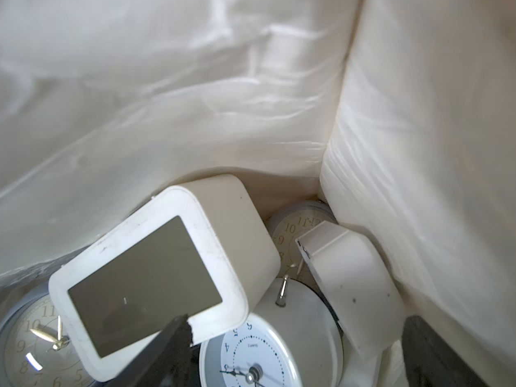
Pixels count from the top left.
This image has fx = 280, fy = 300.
Input: How far is the white alarm clock @ <270, 369> from my fingertips? I need it in inches. Say it as you would aloud.
Output: Three inches
